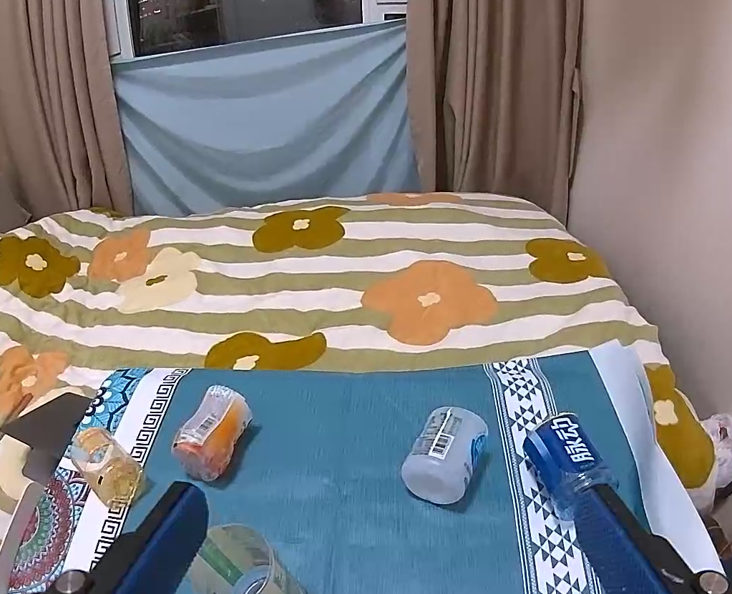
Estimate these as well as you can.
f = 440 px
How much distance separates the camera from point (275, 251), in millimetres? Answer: approx. 1146 mm
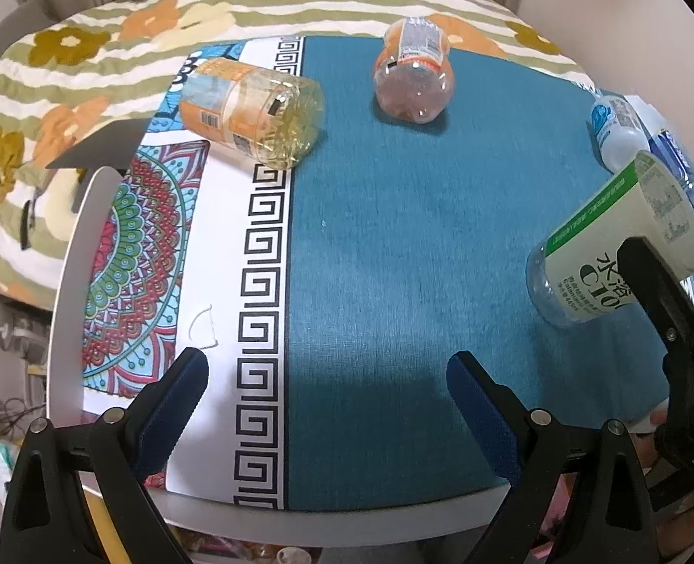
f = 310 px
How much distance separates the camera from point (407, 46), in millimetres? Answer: approx. 157 mm
